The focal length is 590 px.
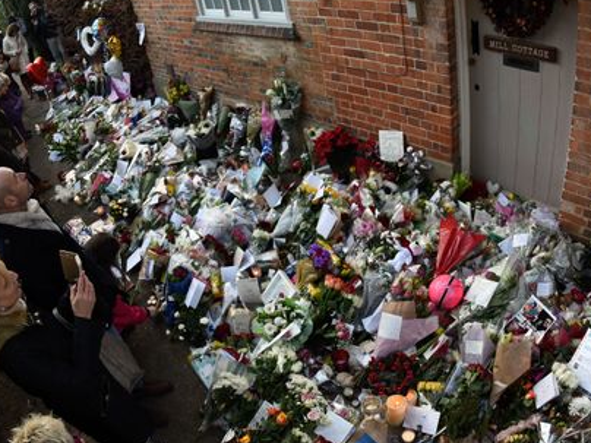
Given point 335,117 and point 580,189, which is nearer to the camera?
point 580,189

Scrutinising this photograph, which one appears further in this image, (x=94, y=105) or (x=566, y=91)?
(x=94, y=105)

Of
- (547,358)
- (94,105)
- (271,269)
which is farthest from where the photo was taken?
(94,105)

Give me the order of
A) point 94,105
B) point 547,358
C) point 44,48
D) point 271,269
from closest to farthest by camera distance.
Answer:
point 547,358, point 271,269, point 94,105, point 44,48

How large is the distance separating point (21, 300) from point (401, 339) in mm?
2440

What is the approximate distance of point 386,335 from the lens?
13.8ft

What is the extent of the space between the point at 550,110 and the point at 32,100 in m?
11.8

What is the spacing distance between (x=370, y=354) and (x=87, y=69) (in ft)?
31.9

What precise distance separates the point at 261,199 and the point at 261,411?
2.59 meters

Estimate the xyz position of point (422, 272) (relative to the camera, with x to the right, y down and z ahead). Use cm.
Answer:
(102, 41, 468)

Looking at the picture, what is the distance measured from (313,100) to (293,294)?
2.49 meters

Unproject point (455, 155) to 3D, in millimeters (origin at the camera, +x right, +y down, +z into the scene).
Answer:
(1472, -602, 5255)

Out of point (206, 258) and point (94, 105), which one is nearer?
point (206, 258)

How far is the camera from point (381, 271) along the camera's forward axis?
4718 millimetres

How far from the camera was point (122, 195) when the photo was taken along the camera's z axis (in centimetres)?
754

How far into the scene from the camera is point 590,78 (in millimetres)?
3849

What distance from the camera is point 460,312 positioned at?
4306mm

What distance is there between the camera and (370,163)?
19.0 ft

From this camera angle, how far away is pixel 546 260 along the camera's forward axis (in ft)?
14.4

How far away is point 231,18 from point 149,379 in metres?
4.57

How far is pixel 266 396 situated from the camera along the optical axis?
4207mm

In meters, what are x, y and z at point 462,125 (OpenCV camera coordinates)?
(1.52, -0.87, 5.16)

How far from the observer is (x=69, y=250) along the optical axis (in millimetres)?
4059
